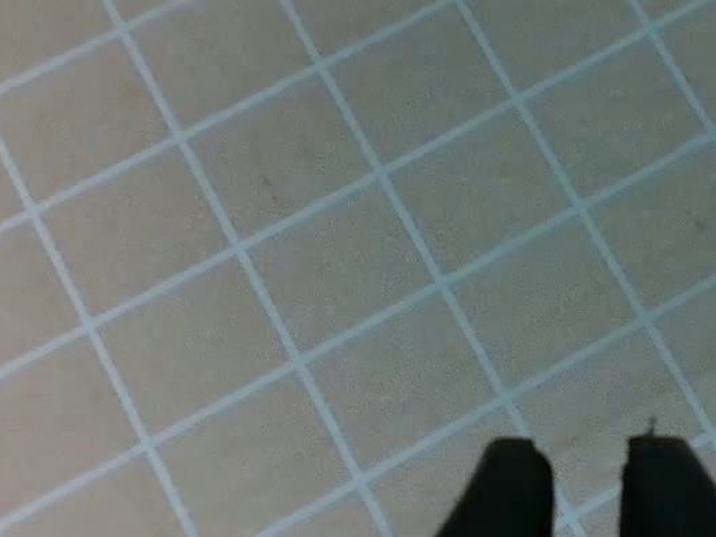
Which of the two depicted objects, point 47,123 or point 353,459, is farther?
point 47,123

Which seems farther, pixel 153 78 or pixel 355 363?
pixel 153 78

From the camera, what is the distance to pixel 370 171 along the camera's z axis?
37.9 cm

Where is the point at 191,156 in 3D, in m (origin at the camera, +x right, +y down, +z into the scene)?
(-0.050, -0.034, 0.387)

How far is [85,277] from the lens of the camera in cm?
38.4

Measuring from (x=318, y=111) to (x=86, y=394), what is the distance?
0.352 ft

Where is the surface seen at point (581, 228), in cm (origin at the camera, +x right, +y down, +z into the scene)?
(6.7, -1.2, 36.7)

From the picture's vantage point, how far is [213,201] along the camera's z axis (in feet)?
1.26

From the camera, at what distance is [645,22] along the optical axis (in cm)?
37.6

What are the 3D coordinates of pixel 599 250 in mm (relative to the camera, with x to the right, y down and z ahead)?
(72, -5, 365)

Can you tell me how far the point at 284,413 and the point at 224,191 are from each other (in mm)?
70

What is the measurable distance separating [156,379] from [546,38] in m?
0.16

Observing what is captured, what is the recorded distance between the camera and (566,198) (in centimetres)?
36.9

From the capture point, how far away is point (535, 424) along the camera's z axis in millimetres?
359

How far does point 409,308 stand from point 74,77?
127 mm

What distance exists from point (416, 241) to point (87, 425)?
0.11m

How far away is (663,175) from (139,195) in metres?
0.16

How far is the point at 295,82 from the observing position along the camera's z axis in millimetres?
387

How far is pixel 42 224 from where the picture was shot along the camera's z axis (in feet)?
1.28

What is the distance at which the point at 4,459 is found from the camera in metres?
0.38

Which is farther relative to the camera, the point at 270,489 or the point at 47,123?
the point at 47,123
